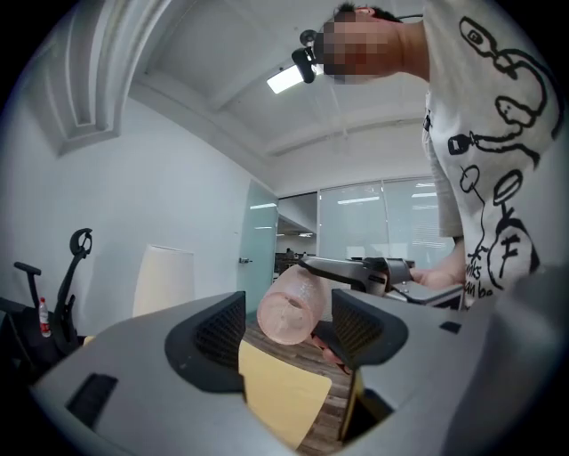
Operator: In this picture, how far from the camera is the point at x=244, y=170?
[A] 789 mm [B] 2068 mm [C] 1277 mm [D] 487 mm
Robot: B
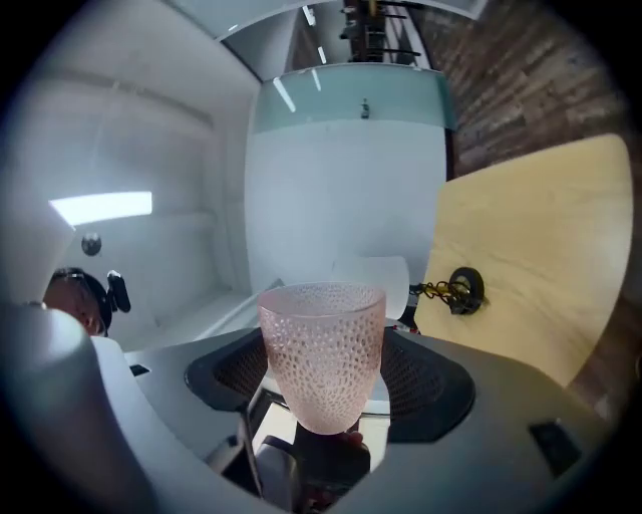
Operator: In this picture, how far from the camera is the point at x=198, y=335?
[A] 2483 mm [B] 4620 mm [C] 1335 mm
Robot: C
